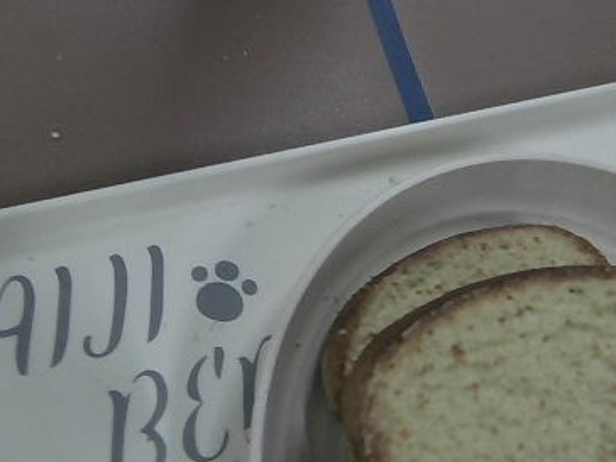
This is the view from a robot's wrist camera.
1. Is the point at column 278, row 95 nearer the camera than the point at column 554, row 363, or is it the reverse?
the point at column 554, row 363
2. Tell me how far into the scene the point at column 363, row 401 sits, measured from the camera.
20.4 cm
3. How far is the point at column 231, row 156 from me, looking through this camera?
27.0 cm
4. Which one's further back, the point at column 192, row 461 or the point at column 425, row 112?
the point at column 425, row 112
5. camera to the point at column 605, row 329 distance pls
21.5 cm
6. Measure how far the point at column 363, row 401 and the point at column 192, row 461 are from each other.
6.2 cm
